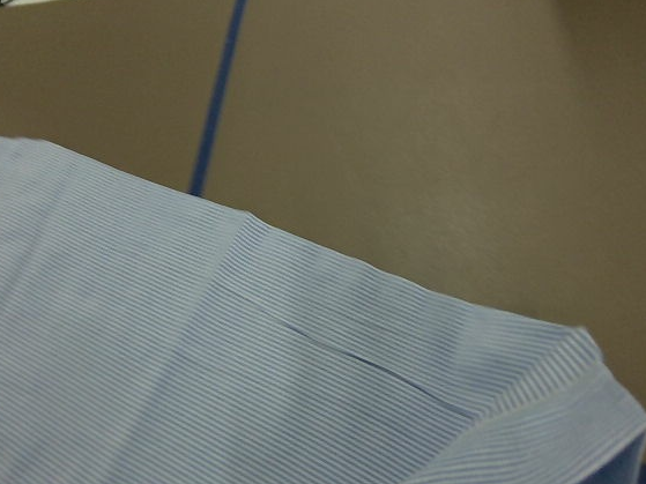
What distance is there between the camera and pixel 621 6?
1.250 feet

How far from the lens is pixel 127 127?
1.294ft

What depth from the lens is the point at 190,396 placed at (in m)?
0.27

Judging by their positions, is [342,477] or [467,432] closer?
[467,432]

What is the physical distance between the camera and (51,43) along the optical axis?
0.47 meters

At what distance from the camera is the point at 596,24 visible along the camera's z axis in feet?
1.23

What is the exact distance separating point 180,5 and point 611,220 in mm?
387

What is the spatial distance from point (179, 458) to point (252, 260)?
0.11 m

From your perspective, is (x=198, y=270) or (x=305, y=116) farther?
(x=305, y=116)

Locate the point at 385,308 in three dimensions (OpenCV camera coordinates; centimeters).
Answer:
(3.3, 3.5, 28.1)

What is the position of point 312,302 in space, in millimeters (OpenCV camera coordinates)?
(-6, 33, 290)

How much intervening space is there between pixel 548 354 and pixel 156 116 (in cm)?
30.7

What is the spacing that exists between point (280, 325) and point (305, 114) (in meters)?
0.16

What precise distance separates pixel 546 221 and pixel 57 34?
0.43 meters

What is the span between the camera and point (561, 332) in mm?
259

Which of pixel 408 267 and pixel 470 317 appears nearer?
pixel 470 317

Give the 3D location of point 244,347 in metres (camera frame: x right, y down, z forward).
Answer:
(-0.042, 0.056, 0.283)

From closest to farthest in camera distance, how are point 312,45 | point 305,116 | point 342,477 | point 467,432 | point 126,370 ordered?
point 467,432
point 342,477
point 126,370
point 305,116
point 312,45

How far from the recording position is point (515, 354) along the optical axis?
0.26 metres

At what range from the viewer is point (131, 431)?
26.7 cm

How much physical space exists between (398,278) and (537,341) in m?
0.08

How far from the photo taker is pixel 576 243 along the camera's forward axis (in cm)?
28.4

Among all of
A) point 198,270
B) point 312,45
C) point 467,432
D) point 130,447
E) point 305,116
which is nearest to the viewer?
point 467,432
